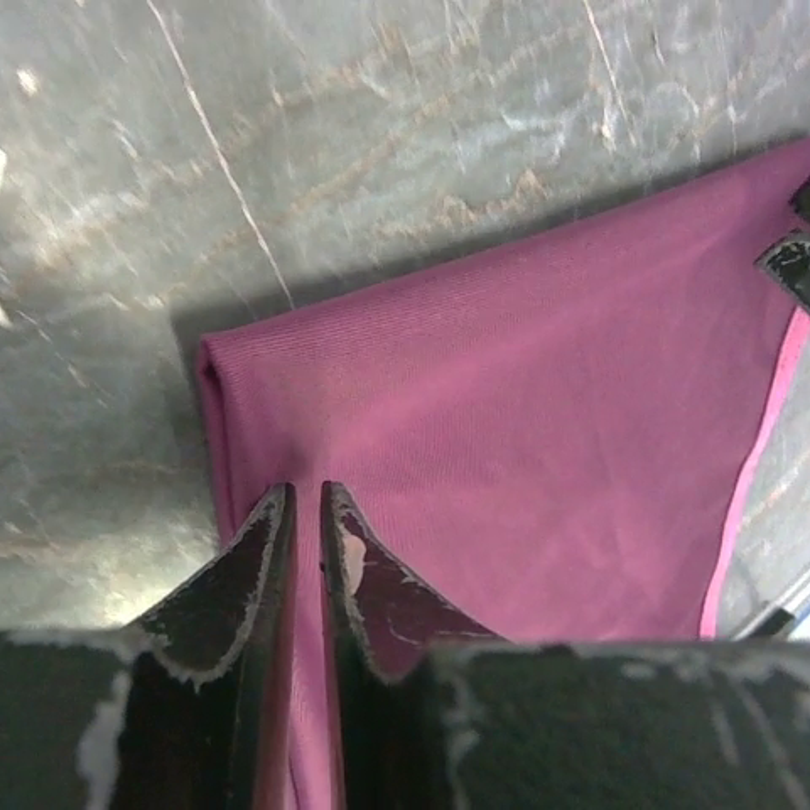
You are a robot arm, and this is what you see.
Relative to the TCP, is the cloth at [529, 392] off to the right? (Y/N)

Y

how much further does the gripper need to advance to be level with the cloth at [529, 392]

Approximately 0.047 metres.

